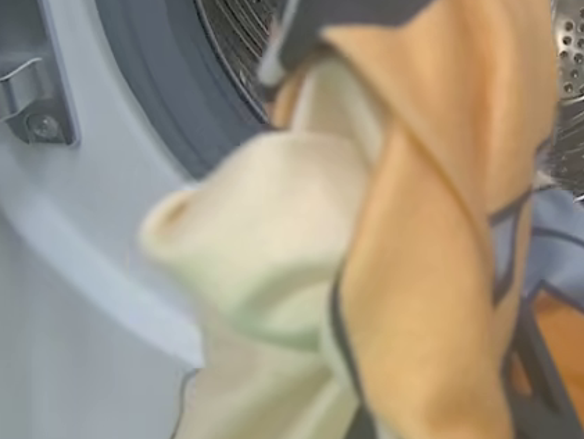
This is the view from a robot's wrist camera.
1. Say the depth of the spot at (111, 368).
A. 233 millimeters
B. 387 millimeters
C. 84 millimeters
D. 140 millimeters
B.
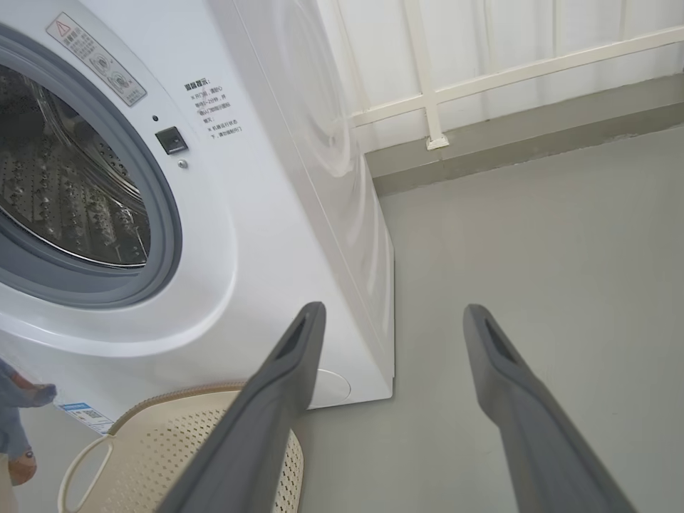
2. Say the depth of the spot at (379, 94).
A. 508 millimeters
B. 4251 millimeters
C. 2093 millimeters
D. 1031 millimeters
D.
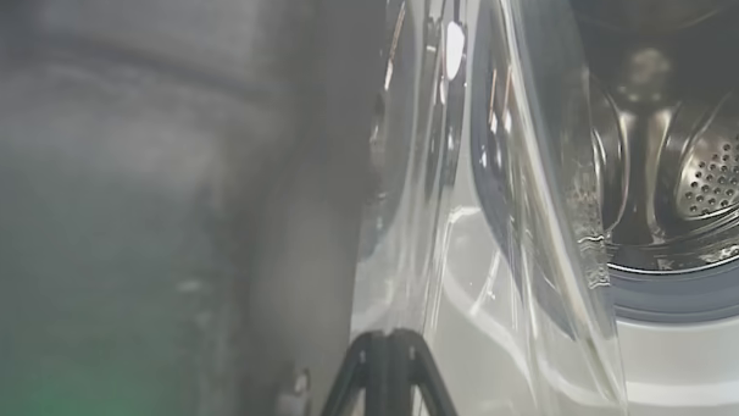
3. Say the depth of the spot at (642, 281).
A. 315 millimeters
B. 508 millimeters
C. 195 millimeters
B.
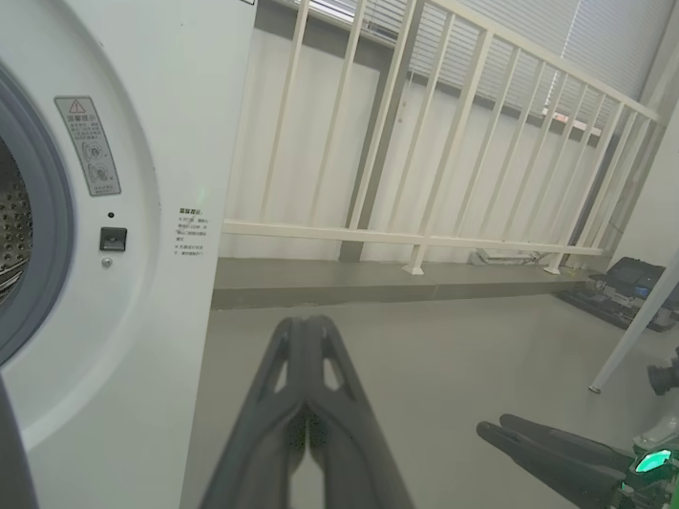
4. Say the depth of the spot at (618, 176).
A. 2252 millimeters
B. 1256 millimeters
A.
